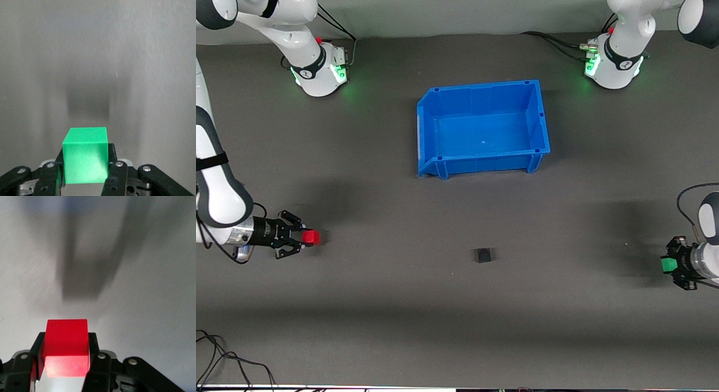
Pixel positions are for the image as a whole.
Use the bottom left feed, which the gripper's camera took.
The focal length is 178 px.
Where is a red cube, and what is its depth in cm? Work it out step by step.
Pixel: (67, 348)
Edge pixels: (64, 319), (64, 377)
Apparent span = 377 − 319 = 58 px
Real span ≈ 4.6 cm
Depth = focal length × real span ÷ apparent span = 178 × 4.6 ÷ 58 = 14.1 cm
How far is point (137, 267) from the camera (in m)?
0.16
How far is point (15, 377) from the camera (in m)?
0.09
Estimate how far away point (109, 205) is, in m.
0.13
